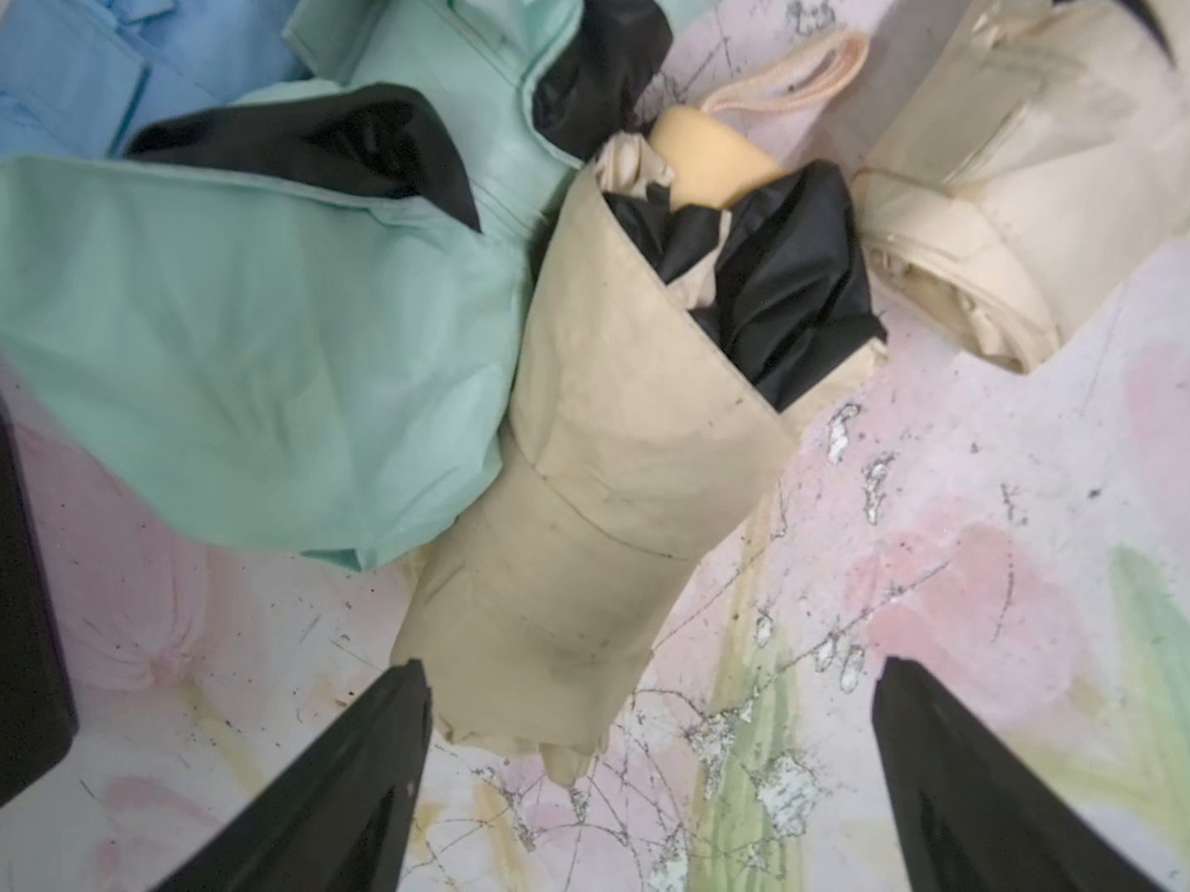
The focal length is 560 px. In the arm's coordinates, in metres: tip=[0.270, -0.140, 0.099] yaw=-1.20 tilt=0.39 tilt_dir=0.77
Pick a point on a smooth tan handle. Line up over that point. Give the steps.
Smooth tan handle: at (718, 158)
Spot straight below the gripper: (677, 594)
Offset right in the picture: about 0.009 m
Offset up in the picture: about 0.092 m
Picture right, in the arm's axes = (cos(yaw), sin(yaw)) = (cos(-1.20), sin(-1.20)) = (0.362, -0.932)
Picture up, in the arm's axes = (-sin(yaw), cos(yaw)) = (0.932, 0.362)
Move = offset right * picture right + offset up * picture up = 0.009 * (0.362, -0.932) + 0.092 * (0.932, 0.362) = (0.089, 0.025) m
Target = tip + move = (0.270, -0.140) + (0.089, 0.025) = (0.359, -0.115) m
Distance to move = sqrt(0.089^2 + 0.025^2) = 0.092 m
Lined up before the move (within 0.02 m)? 0.092 >= 0.02, so no
